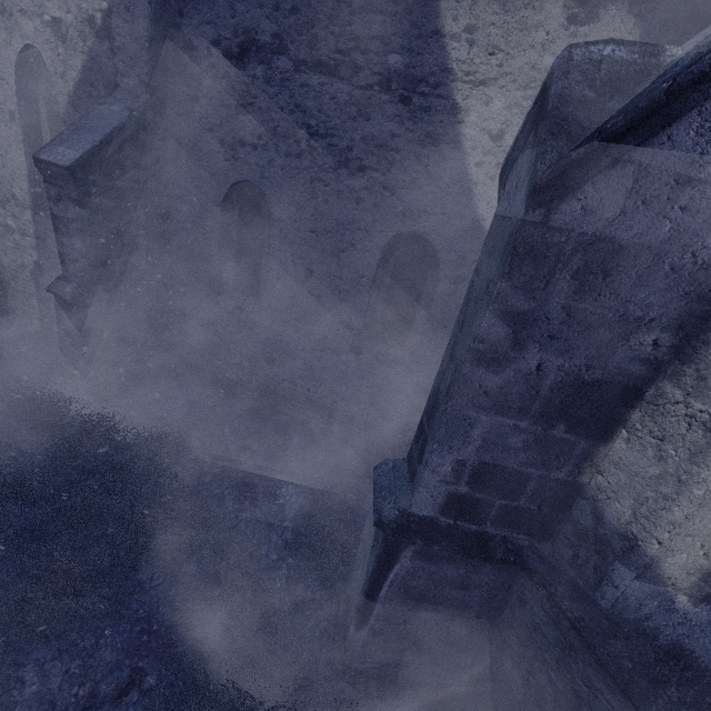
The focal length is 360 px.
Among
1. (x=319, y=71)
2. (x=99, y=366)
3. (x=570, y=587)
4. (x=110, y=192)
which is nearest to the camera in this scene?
(x=570, y=587)

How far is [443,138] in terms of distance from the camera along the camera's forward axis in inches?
182

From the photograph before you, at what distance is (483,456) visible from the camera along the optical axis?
2494mm

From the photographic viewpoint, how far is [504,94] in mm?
4270

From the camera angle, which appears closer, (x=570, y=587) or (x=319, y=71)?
(x=570, y=587)

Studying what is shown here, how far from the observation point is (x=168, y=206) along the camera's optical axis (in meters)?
6.38

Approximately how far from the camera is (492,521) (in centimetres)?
275

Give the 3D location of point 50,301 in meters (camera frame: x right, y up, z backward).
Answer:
(-6.70, 1.18, -7.81)

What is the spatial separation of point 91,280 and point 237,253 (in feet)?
7.50

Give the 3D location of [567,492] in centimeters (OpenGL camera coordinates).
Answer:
(153, -99, -256)

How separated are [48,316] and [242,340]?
4.88 meters

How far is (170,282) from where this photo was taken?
7008mm

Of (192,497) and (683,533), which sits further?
(192,497)

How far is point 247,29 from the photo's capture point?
16.2 feet

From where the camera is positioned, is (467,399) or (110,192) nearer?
(467,399)

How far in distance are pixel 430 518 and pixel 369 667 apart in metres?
2.16

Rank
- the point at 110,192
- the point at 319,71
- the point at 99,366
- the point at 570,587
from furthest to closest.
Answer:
the point at 99,366 > the point at 110,192 > the point at 319,71 > the point at 570,587

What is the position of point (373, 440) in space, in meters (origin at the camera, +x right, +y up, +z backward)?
(0.35, -1.61, -6.73)

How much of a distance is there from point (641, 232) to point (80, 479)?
20.4 ft

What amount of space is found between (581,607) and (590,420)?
1.33 m

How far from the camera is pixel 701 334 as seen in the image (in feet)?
6.32

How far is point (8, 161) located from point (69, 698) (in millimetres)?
8683

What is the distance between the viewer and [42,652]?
11.2 feet
